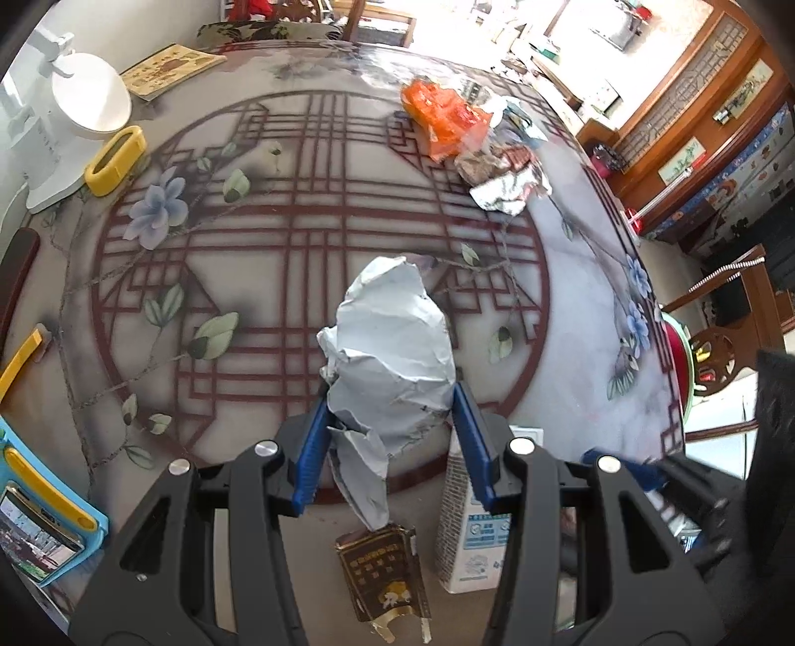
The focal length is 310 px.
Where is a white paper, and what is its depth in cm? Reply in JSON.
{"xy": [390, 368], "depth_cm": 10.0}
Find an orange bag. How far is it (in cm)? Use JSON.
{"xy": [456, 126], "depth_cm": 29.4}
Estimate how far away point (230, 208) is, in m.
0.220
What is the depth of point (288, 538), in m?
0.146
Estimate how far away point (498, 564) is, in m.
0.126
